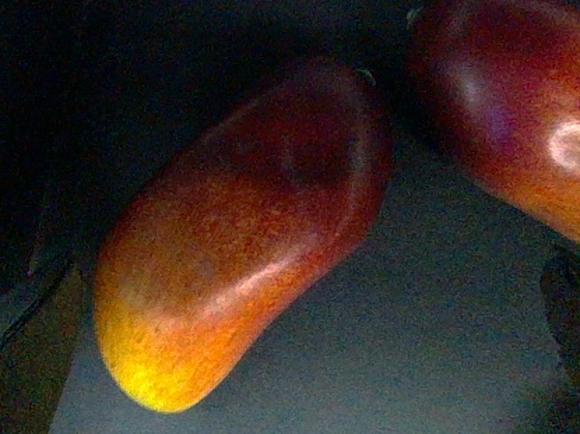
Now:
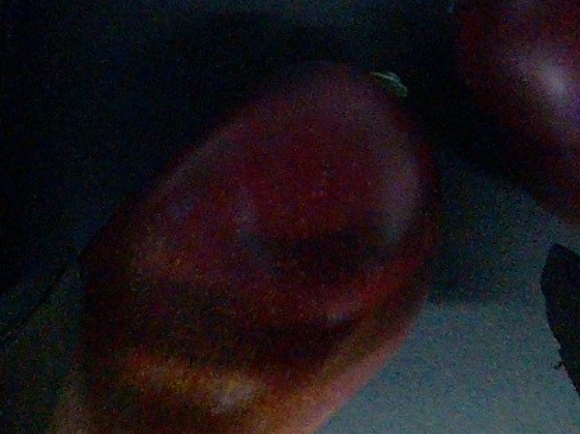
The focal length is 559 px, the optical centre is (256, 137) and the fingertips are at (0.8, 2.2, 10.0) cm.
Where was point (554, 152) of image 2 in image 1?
[461, 127]
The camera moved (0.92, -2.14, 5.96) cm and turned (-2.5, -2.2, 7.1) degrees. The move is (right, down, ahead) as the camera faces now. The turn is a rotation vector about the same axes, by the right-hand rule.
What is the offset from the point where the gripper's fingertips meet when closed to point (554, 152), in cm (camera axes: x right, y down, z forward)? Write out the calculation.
Same point in image 1: (461, 127)
Lens distortion: small
Without the rotation = (461, 127) rotated by (2.5, 2.2, -7.1) degrees = (482, 75)
Shift in y = 75 - 152 = -77 px
Pixels from centre = 75 - 137 = -62 px
Depth = (focal length * move down - pixels from centre * move ahead) / shift = (559 * (-2.14) - (-62) * 5.96) / (-77) = (-1196.26 - (-369.52)) / (-77) = -826.74 / (-77) = 10.7 cm
Right of the camera = (x - centre x) * depth / focal length = (554 - 256) * 10.7 / 559 = 5.7 cm
Down from the camera = (y - centre y) * depth / focal length = (152 - 137) * 10.7 / 559 = 0.3 cm
From the fingertips = (right, down, depth) - fingertips = (5.7, 0.3, 10.7) - (0.8, 2.2, 10.0) = (4.9, -1.9, 0.7) cm
Between the fingers? no
